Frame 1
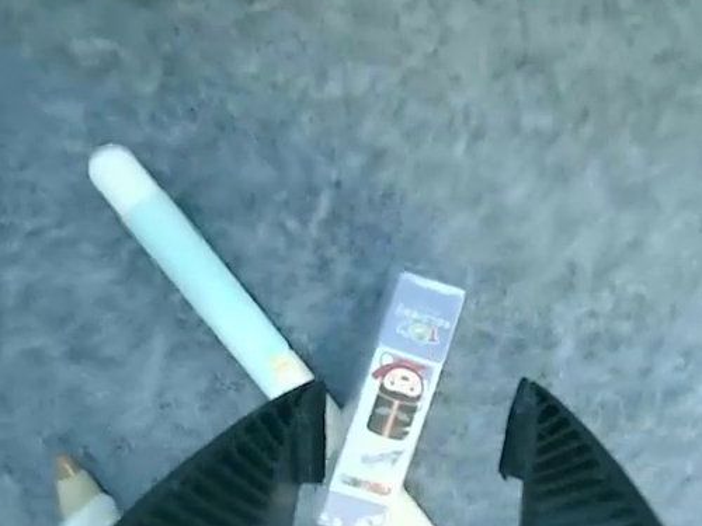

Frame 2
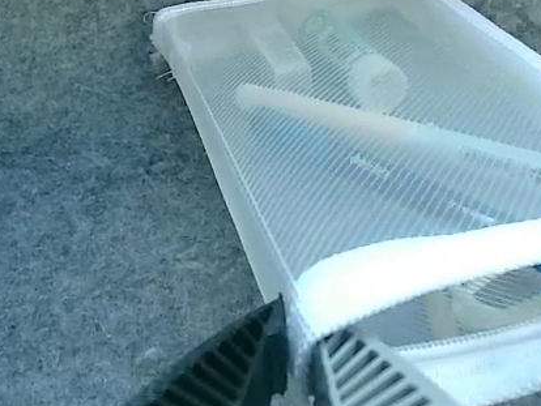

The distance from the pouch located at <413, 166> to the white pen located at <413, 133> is 0.7 inches.
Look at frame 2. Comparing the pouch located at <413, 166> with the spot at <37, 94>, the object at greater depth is the spot at <37, 94>.
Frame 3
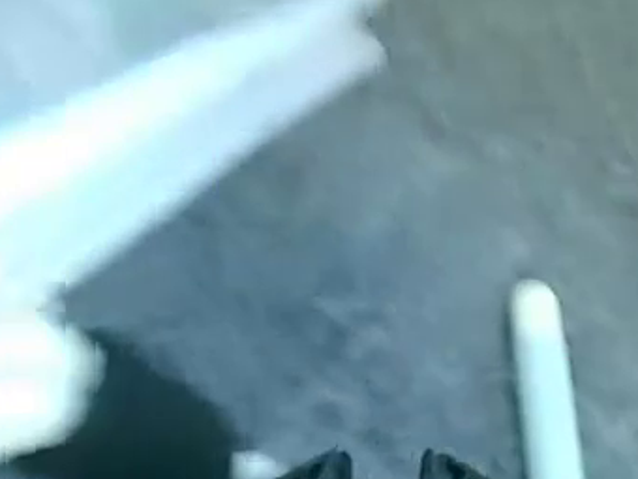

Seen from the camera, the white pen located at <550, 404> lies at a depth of 7.6 inches.
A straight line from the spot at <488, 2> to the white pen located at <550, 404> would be 5.0 inches long.
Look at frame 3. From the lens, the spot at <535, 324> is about 7.9 inches away.
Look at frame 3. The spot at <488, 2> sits 10.1 inches from the camera.
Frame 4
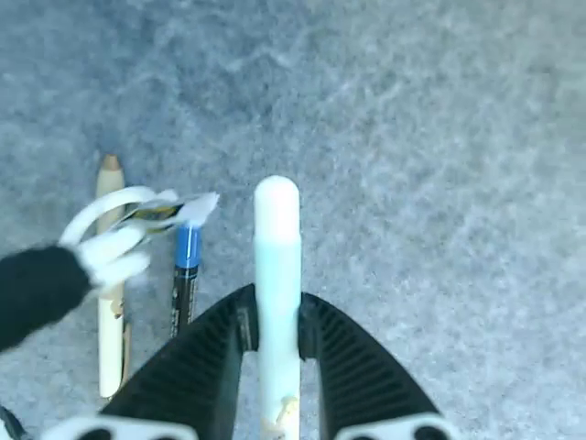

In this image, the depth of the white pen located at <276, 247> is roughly 4.6 inches.
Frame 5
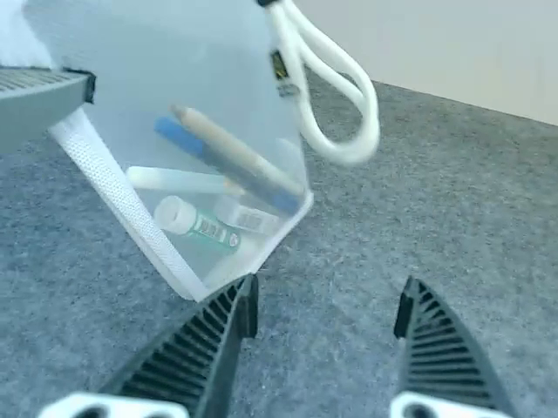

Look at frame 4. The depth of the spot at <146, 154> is 6.7 inches.
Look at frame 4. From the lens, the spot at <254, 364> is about 8.8 inches away.
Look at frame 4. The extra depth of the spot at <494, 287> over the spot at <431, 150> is 1.1 inches.
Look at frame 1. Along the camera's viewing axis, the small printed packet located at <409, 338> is 5.6 inches out.
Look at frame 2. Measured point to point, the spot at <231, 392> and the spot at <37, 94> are 9.3 inches apart.
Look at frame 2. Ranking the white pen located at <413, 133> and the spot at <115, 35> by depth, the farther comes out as the spot at <115, 35>.
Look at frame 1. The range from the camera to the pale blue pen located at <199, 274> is 6.0 inches.
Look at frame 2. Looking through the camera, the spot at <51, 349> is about 10.6 inches away.
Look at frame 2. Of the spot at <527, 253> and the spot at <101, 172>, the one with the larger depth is the spot at <101, 172>.
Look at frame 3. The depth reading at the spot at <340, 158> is 9.4 inches.
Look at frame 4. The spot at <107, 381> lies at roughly 8.4 inches from the camera.
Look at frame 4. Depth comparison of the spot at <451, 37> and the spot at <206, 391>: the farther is the spot at <451, 37>.
